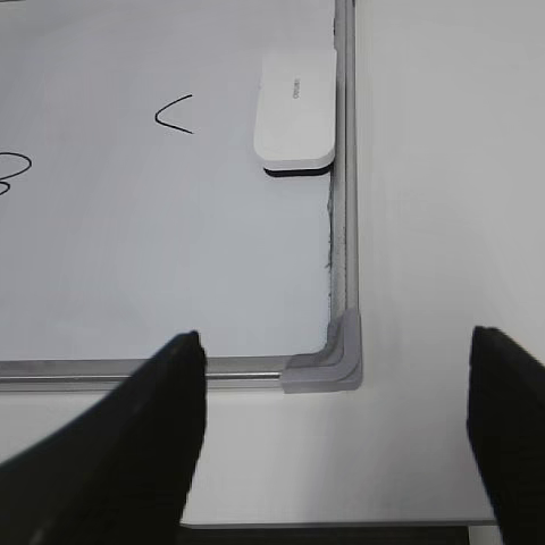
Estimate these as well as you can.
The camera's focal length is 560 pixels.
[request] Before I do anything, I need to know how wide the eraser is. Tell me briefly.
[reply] To grasp the eraser, the gripper must open about 2.4 inches.
